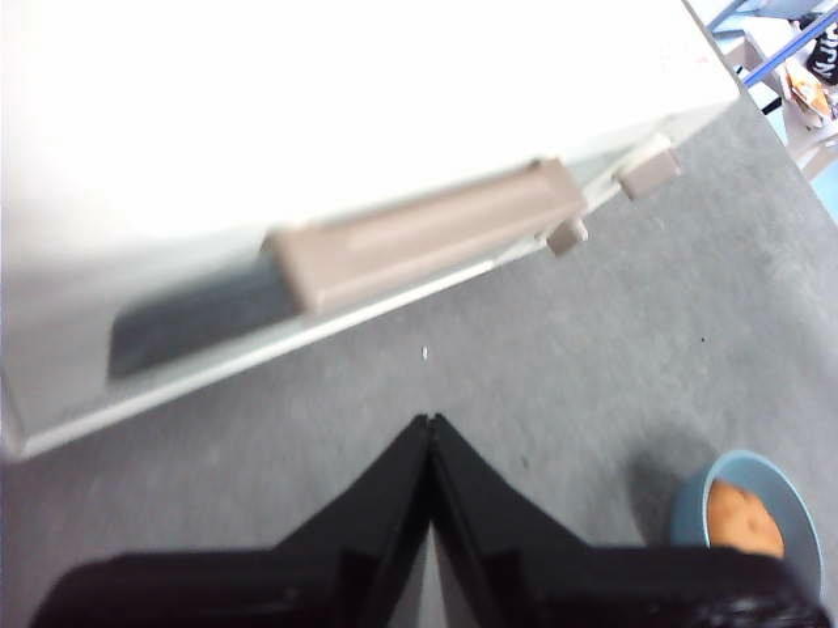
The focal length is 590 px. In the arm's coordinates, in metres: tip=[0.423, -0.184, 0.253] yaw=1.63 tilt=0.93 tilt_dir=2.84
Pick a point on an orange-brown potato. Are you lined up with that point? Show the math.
Orange-brown potato: at (745, 520)
Spot straight below the gripper: (241, 566)
Offset right in the image ≈ 0.323 m
Offset up in the image ≈ 0.037 m
Image right, in the arm's axes = (cos(yaw), sin(yaw)) = (cos(1.63), sin(1.63)) = (-0.059, 0.998)
Image up, in the arm's axes = (-sin(yaw), cos(yaw)) = (-0.998, -0.059)
Move = offset right * image right + offset up * image up = 0.323 * (-0.059, 0.998) + 0.037 * (-0.998, -0.059) = (-0.056, 0.320) m
Goal = tip + move = (0.423, -0.184) + (-0.056, 0.320) = (0.367, 0.136) m
Distance to move = sqrt((-0.056)^2 + 0.320^2) = 0.325 m
Lined up (within 0.02 m)? 0.325 >= 0.02, so no
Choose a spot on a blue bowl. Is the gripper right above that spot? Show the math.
Blue bowl: at (688, 497)
Spot straight below the gripper: (241, 566)
Offset right in the image ≈ 0.292 m
Offset up in the image ≈ 0.052 m
Image right, in the arm's axes = (cos(yaw), sin(yaw)) = (cos(1.63), sin(1.63)) = (-0.059, 0.998)
Image up, in the arm's axes = (-sin(yaw), cos(yaw)) = (-0.998, -0.059)
Move = offset right * image right + offset up * image up = 0.292 * (-0.059, 0.998) + 0.052 * (-0.998, -0.059) = (-0.069, 0.288) m
Goal = tip + move = (0.423, -0.184) + (-0.069, 0.288) = (0.354, 0.104) m
Distance to move = sqrt((-0.069)^2 + 0.288^2) = 0.296 m
Lined up (within 0.02 m)? 0.296 >= 0.02, so no
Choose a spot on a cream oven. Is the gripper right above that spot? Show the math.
Cream oven: at (329, 131)
Spot straight below the gripper: (241, 566)
Offset right in the image ≈ -0.023 m, after correcting for the viewing angle (in raw pixels, the point is right of the landing spot)
Offset up in the image ≈ 0.106 m
Image right, in the arm's axes = (cos(yaw), sin(yaw)) = (cos(1.63), sin(1.63)) = (-0.059, 0.998)
Image up, in the arm's axes = (-sin(yaw), cos(yaw)) = (-0.998, -0.059)
Move = offset right * image right + offset up * image up = -0.023 * (-0.059, 0.998) + 0.106 * (-0.998, -0.059) = (-0.104, -0.029) m
Goal = tip + move = (0.423, -0.184) + (-0.104, -0.029) = (0.319, -0.213) m
Distance to move = sqrt((-0.104)^2 + (-0.029)^2) = 0.108 m
Lined up (within 0.02 m)? 0.108 >= 0.02, so no
